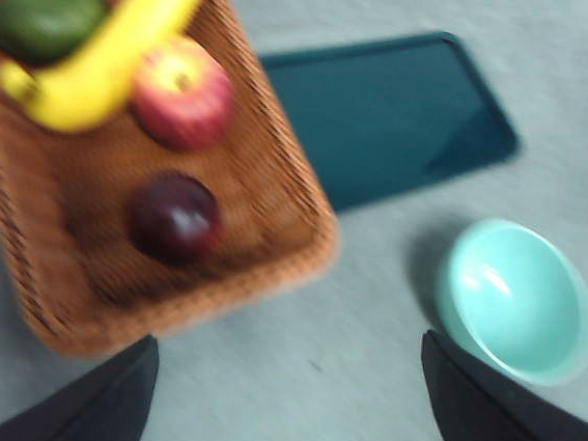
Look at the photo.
In a selfie-style mirrored version of this photo, is the dark green tray at x=398, y=115 on the left side?
Answer: yes
Printing this photo line by line beginning at the top, would the yellow banana start printing earlier than the dark maroon plum?
Answer: yes
If paper is unrolled rightward across the image from beyond both, which of the dark maroon plum or the yellow banana vanishes under it first?
Answer: the yellow banana
Scanning the image right to left, which of the yellow banana or the dark maroon plum would the arm reach last?
Answer: the yellow banana
If the hand sits mid-frame, which side of it, left or right, has more room to spare because of the dark green tray at x=398, y=115?
Answer: left
